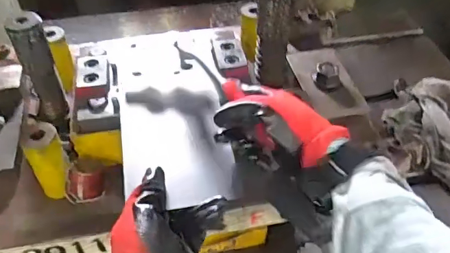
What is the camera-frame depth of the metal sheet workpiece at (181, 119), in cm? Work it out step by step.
Edges: (168, 32), (181, 207)
True span across the line of sight ≈ 22.0 cm
Apparent span = √((181 − 168)² + (207 − 32)²) = 175 px
Focal length ≈ 440 px
Depth = focal length × true span ÷ apparent span = 440 × 22.0 ÷ 175 = 55.3 cm
